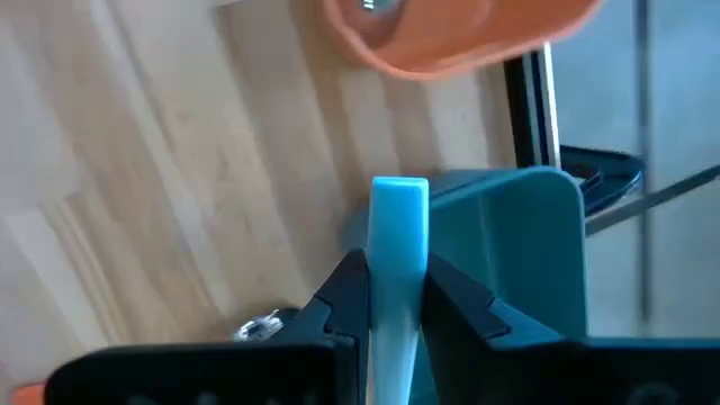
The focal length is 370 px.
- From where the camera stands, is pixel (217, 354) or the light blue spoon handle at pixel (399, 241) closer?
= pixel (217, 354)
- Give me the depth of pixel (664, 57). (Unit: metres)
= 1.431
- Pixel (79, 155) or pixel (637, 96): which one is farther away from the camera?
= pixel (637, 96)
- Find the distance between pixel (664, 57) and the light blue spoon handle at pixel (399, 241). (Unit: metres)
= 1.876
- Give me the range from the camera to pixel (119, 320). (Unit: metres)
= 0.215
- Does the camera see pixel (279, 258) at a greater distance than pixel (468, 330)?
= yes
